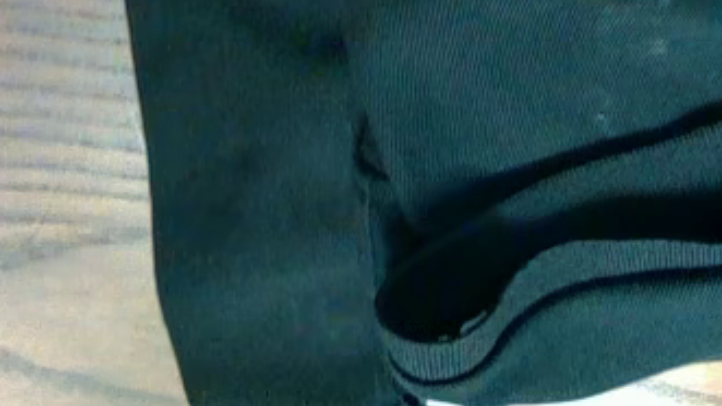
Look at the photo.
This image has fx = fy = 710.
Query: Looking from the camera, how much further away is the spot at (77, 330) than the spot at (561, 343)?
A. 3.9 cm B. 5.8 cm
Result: B
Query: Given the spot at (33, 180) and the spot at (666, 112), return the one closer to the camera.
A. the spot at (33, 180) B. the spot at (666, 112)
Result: B
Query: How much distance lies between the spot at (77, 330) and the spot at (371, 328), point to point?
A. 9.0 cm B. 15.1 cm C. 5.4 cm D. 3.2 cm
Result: A
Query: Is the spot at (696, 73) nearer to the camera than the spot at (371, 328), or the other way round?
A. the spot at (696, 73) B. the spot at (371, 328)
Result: A
